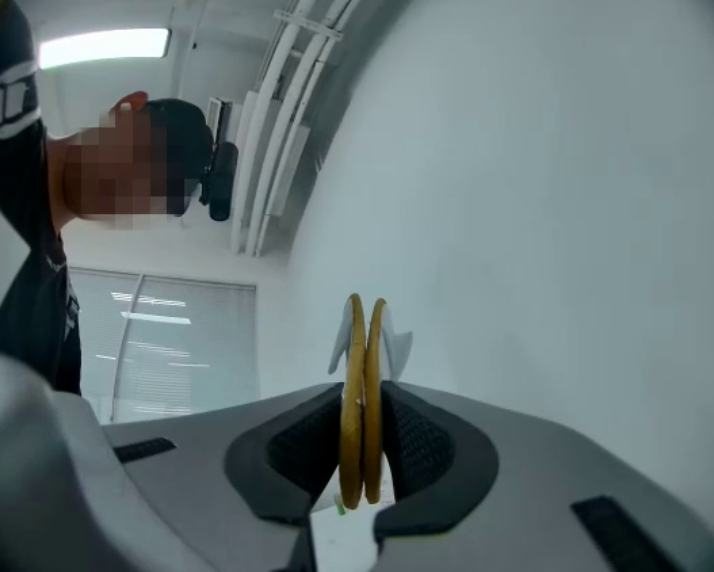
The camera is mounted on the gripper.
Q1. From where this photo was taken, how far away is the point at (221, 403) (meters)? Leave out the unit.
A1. 1.213

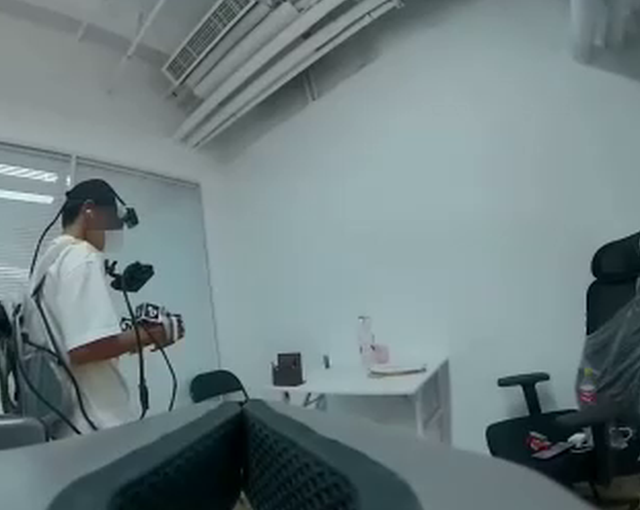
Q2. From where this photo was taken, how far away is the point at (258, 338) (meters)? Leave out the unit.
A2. 2.403

